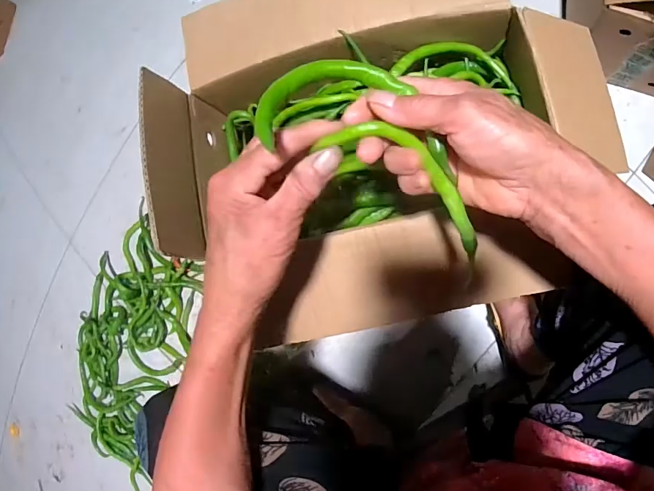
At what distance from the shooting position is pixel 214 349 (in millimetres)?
277

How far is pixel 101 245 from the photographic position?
855 millimetres

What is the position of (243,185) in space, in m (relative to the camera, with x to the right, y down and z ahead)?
(-0.052, -0.037, 0.272)

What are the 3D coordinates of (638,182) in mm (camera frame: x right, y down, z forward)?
(520, -127, 634)

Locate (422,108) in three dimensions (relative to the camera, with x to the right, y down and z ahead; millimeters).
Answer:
(51, -78, 242)

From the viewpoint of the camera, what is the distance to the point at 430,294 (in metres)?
0.40

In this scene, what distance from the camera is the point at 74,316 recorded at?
865 millimetres

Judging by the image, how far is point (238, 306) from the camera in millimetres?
275

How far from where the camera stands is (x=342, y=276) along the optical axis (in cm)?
41.8

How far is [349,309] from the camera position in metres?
0.43

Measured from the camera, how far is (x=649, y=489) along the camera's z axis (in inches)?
11.82

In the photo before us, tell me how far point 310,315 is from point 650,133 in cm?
66.0

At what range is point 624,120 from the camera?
0.66m

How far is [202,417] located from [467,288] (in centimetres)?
25.7
